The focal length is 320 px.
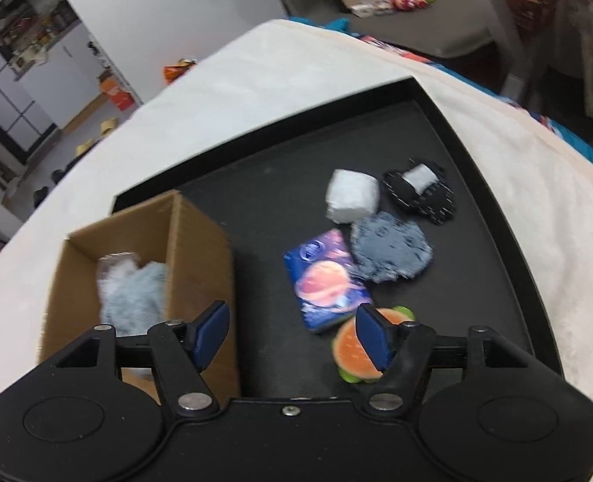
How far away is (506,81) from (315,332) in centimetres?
63.5

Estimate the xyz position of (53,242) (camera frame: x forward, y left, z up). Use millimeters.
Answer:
(467, 440, -7)

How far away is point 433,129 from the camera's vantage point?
0.29 m

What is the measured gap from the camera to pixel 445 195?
24.8 centimetres

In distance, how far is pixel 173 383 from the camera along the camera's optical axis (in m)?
0.06

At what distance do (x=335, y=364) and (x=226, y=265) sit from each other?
116 mm

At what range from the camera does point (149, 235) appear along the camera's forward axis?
25.8 cm

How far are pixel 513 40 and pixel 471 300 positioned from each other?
0.48m

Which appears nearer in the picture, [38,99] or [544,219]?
[544,219]

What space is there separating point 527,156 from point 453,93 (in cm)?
11.3

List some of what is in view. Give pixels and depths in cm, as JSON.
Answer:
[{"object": "black dotted pouch", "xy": [421, 193], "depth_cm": 25.1}, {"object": "planet-print packet", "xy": [323, 278], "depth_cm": 23.9}, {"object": "white wad", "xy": [352, 197], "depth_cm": 25.6}, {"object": "black tray", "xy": [264, 186], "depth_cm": 33.2}, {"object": "burger-shaped squishy", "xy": [354, 354], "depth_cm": 20.0}]

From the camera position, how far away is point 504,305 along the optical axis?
0.663 ft

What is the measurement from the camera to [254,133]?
0.34m

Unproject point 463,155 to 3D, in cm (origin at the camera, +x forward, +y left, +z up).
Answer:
(24.3, -14.3, 7.2)

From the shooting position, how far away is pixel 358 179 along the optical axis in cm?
26.3

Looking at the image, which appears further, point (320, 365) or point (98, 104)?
point (98, 104)

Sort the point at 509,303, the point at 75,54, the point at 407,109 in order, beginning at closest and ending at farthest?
the point at 509,303 < the point at 407,109 < the point at 75,54

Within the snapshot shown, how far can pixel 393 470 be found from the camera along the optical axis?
40 millimetres
